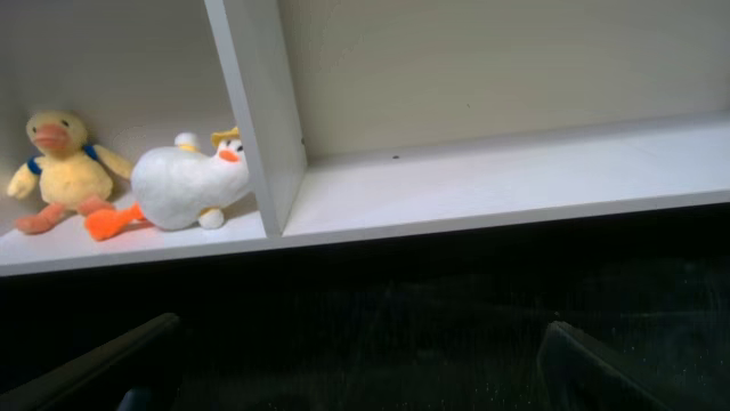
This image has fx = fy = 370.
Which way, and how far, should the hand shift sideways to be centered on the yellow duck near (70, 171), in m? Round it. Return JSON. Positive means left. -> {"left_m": 0.32}
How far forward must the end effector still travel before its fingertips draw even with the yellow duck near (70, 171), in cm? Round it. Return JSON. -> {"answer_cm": 29}
